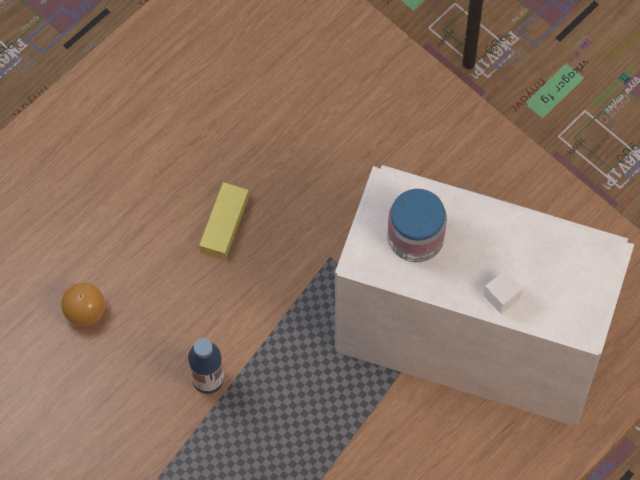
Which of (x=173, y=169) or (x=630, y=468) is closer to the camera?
(x=173, y=169)

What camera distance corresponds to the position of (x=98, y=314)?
11.991 ft

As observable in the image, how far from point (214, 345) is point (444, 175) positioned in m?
0.545

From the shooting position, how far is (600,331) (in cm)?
331.7

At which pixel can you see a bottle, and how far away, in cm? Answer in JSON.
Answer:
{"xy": [206, 366], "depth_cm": 353.7}

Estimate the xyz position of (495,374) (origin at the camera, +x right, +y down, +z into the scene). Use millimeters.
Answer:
(285, 219, 3520)

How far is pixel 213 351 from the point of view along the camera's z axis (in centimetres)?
353.4

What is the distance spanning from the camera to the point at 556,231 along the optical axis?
3384mm

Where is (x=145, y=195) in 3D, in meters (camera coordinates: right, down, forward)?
(-0.306, -0.078, 3.790)

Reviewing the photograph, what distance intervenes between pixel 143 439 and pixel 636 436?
1.172m

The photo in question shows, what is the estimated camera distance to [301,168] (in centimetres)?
380.9

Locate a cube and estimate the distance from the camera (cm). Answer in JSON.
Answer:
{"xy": [503, 292], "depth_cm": 330.0}

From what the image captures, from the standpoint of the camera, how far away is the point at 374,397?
363.8 centimetres

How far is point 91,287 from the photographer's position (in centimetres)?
365.7

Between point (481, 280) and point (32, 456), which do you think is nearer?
point (481, 280)

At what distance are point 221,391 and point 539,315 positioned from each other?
2.006 ft

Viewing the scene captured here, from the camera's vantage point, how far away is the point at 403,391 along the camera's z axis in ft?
11.954

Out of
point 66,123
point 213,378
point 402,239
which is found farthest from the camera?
point 66,123

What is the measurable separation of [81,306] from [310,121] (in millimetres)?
543
